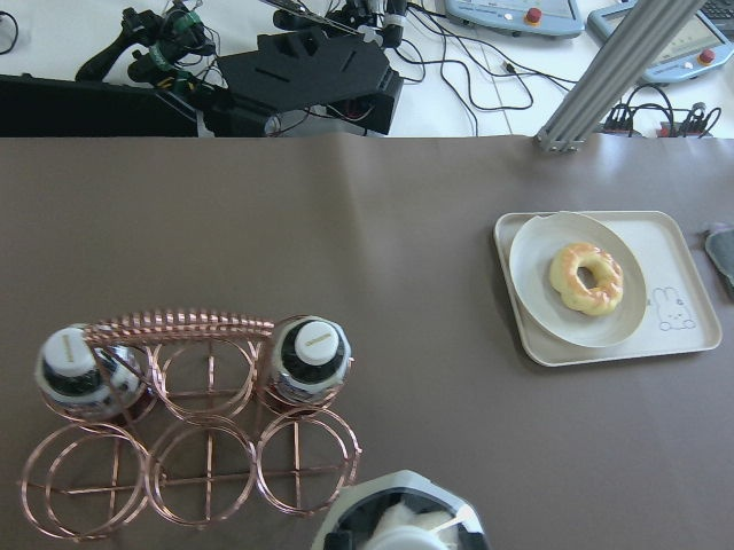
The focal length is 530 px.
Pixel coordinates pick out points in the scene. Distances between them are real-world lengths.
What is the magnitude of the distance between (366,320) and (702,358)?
18.33 inches

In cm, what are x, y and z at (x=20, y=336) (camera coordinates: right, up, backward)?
(-35.9, -6.0, -55.0)

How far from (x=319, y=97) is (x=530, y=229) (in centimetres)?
34.4

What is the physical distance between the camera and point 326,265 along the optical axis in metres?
0.66

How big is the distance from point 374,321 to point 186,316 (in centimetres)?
38.6

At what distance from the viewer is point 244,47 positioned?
3.053 ft

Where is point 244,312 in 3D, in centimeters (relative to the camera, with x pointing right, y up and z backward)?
(-14.1, -3.9, -61.2)

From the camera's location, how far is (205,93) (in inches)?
29.74

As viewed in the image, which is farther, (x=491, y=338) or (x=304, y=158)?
(x=304, y=158)

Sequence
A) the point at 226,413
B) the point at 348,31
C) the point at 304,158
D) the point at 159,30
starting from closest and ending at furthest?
1. the point at 226,413
2. the point at 304,158
3. the point at 159,30
4. the point at 348,31

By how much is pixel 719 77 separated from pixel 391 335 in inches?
41.04

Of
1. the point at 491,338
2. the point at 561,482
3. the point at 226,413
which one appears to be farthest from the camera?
the point at 491,338

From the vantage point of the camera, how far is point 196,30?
2.561 feet

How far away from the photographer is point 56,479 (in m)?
0.50

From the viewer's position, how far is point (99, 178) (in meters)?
0.64

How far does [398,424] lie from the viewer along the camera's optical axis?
0.59m

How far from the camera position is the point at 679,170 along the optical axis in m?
0.87

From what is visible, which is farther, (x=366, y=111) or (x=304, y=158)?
(x=366, y=111)

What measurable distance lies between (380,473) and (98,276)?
1.240 feet

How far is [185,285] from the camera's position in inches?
24.01

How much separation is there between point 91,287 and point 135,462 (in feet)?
0.65

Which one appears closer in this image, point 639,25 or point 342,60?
point 639,25

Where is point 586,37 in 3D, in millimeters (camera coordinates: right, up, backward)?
(470, 518, -1143)
